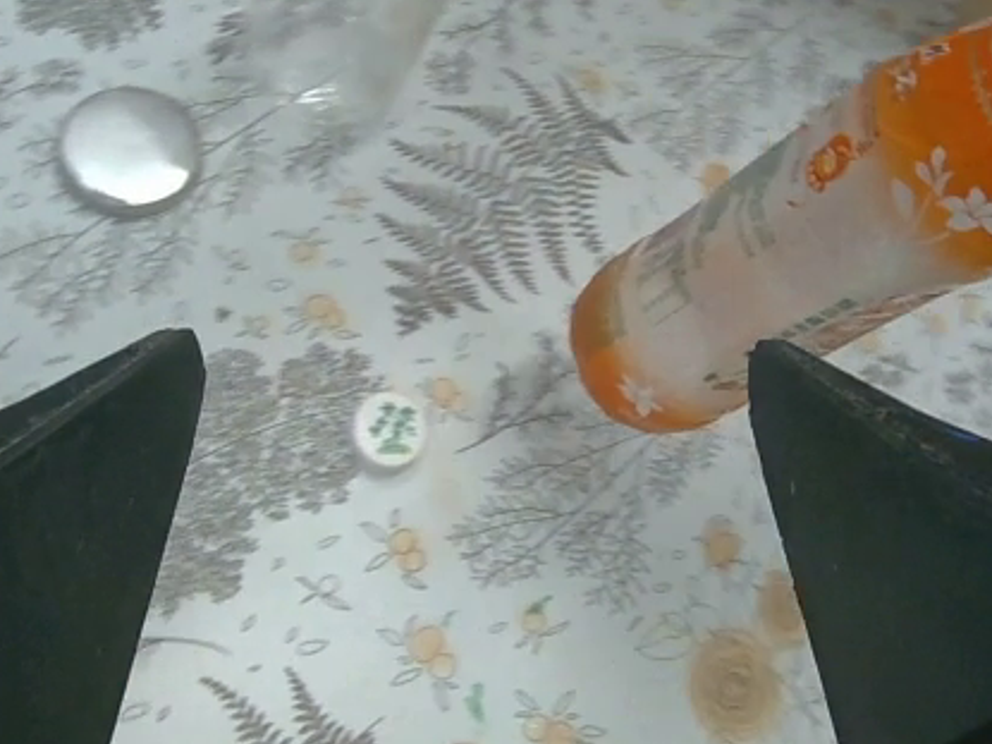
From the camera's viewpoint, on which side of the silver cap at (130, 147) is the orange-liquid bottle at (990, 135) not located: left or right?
left
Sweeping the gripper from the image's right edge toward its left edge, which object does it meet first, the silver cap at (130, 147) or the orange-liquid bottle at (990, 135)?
the orange-liquid bottle
